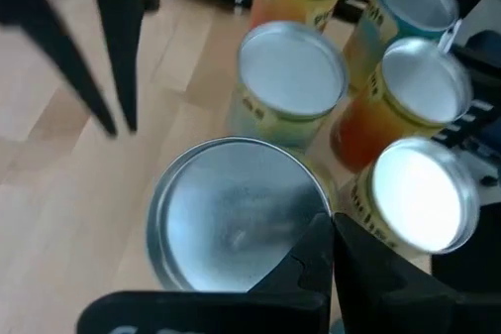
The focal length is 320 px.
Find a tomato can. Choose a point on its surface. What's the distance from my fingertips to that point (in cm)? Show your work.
Where the fingertips would meet: pixel (329, 225), depth ≈ 11.0 cm
Tomato can: pixel (291, 87), depth ≈ 18.8 cm
Ahead = object depth - fingertip depth = 18.8 - 11.0 = 7.8 cm
Right of the fingertips ≈ -1.5 cm
Down from the fingertips ≈ -6.7 cm
Straight-line distance = √(ahead² + right² + down²) = √(7.8² + (-1.5)² + (-6.7)²) = 10.4 cm
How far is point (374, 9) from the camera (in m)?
0.252
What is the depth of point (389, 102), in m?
0.208
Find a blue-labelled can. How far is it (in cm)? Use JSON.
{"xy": [408, 12], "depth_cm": 24.4}
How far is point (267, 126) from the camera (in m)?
0.190
